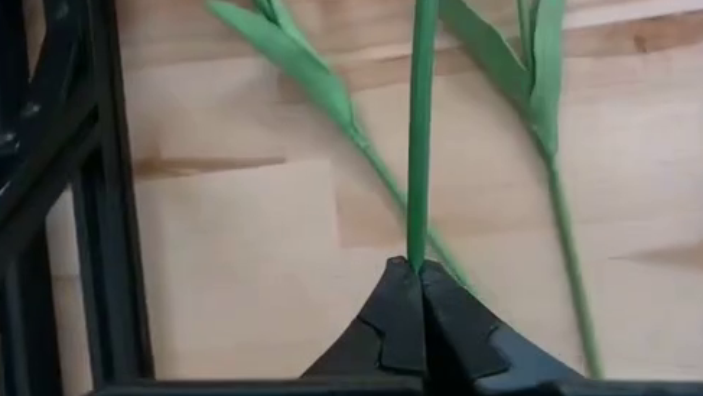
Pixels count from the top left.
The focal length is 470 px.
The spot at 137,379 — depth?
0.231 m
how far away is the spot at 338,362 from the spot at 221,187
0.189 m
Tell me how far into the scene the spot at 338,362 sits, measured from the camera.
0.062 m
How far is the spot at 210,201 from me, looking through this camera?
0.239 m
How much distance separates the camera from the spot at 221,187?
0.238 m
Let me know the depth of the spot at 186,177.
0.241 m
